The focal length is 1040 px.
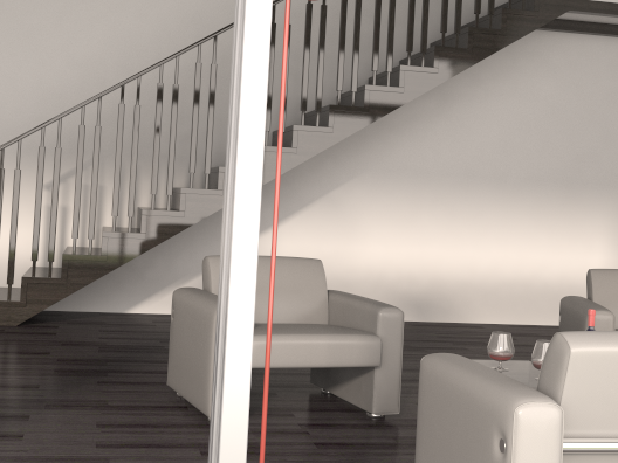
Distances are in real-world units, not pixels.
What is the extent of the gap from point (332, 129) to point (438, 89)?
1.61 meters

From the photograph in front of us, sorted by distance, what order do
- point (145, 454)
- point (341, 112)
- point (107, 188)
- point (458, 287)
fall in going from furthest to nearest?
point (458, 287) → point (107, 188) → point (341, 112) → point (145, 454)

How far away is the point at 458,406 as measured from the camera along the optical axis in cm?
311

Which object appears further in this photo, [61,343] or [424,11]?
[424,11]

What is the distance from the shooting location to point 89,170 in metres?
8.62

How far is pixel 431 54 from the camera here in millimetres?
8188

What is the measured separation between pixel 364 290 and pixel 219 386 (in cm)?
699

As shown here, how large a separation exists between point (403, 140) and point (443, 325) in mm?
1646

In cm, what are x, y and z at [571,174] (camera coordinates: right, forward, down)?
(241, 945, -52)

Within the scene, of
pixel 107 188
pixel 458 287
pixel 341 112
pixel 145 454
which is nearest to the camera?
pixel 145 454

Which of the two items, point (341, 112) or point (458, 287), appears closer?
point (341, 112)

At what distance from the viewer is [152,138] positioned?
8703 mm

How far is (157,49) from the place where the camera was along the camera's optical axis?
28.5ft

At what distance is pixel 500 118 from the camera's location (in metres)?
9.29

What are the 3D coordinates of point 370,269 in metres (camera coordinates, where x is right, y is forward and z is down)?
(0.54, 9.11, 0.33)

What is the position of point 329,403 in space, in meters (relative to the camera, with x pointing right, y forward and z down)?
(0.10, 5.32, 0.87)

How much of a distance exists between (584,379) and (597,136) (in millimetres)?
7080

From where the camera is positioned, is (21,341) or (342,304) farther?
(21,341)

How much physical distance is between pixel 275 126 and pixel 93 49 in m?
1.66

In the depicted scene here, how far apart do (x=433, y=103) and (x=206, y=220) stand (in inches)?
89.1

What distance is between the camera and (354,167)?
9.04 meters

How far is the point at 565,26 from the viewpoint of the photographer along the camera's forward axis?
9.26 m

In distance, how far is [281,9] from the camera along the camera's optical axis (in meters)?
8.86
